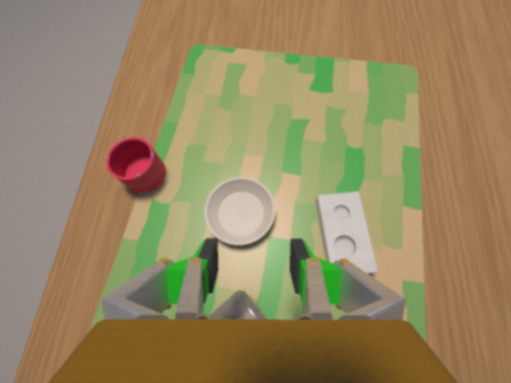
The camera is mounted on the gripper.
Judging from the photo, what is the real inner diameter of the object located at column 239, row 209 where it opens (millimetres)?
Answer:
roughly 73 mm
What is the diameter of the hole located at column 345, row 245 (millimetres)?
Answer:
roughly 23 mm
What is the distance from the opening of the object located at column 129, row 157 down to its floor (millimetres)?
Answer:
roughly 36 mm
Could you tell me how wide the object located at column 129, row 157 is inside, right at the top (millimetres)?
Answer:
roughly 47 mm
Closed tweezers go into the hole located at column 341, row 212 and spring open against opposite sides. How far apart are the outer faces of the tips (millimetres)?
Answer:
roughly 18 mm
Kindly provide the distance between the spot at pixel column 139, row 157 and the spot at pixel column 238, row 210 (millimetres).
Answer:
roughly 145 mm
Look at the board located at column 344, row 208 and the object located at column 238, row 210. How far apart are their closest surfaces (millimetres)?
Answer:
roughly 48 mm
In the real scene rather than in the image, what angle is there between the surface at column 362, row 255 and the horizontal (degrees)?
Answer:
roughly 0 degrees
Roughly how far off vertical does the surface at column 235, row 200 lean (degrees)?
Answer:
roughly 90 degrees
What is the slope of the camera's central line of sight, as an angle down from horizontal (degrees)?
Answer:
roughly 69 degrees
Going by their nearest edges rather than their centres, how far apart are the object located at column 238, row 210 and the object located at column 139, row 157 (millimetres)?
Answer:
roughly 67 mm
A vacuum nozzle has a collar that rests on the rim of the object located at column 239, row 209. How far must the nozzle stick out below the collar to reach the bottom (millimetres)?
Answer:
roughly 15 mm
